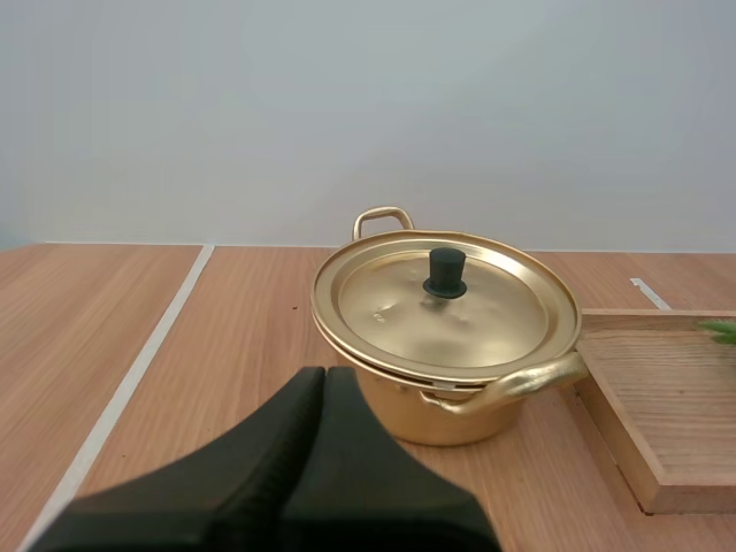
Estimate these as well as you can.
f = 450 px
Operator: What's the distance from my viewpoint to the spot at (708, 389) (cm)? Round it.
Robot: 31 cm
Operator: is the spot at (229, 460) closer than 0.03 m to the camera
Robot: nope
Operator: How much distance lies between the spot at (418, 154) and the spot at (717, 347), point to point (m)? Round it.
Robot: 0.30 m
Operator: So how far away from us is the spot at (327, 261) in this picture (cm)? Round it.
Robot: 31 cm
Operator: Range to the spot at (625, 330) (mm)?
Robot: 366 mm
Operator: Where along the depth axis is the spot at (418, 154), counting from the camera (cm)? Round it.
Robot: 45 cm
